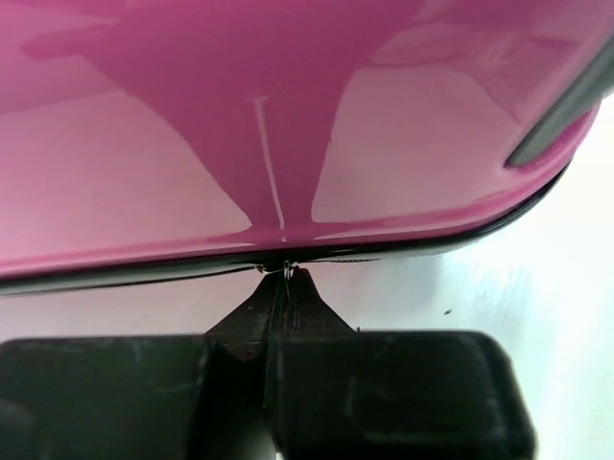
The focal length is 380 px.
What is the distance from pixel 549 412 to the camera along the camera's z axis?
21.8 cm

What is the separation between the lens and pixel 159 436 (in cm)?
2.9

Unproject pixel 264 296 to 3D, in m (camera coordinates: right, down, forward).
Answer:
(-0.013, 0.019, 0.109)

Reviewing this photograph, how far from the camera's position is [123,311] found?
24.6 centimetres

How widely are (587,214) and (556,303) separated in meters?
0.062

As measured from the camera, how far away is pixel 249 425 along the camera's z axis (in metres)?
0.059

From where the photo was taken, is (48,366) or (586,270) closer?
(48,366)

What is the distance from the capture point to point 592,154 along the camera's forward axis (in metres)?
0.246

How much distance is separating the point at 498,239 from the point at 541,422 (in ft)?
0.361

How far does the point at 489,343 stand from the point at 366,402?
0.045 feet

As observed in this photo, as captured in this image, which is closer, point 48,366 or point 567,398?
point 48,366

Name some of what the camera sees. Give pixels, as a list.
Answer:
- pink shell (289,115)

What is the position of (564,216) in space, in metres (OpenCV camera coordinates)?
(0.163, -0.009, 0.240)

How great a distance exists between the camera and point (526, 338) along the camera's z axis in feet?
0.745

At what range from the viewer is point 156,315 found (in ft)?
0.799

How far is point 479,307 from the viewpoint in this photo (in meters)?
0.232

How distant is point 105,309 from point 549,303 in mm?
284
